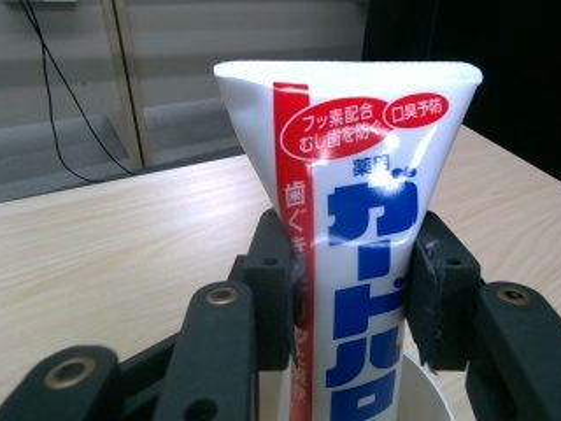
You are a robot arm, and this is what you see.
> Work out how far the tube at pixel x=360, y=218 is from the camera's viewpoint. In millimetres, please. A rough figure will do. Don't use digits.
eighty millimetres
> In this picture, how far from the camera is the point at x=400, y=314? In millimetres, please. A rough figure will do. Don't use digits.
eighty-seven millimetres
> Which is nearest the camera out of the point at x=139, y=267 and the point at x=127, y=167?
the point at x=139, y=267
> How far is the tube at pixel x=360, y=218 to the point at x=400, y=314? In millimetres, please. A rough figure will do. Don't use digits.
twenty-six millimetres
